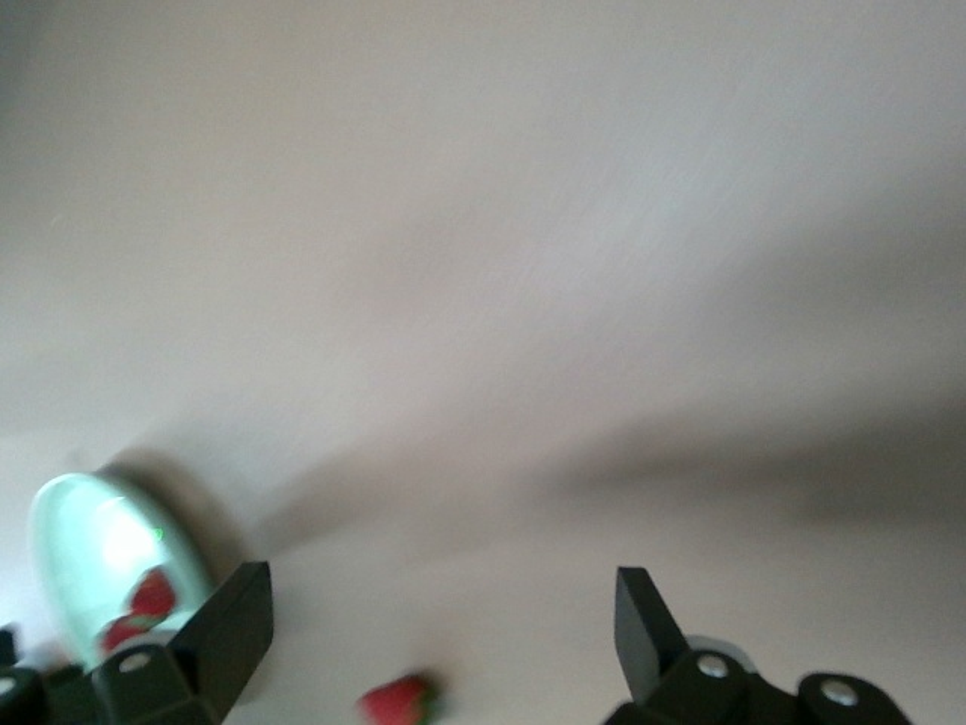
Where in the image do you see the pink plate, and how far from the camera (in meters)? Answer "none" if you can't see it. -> none
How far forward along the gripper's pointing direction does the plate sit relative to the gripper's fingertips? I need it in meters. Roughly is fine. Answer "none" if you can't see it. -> Approximately 0.28 m
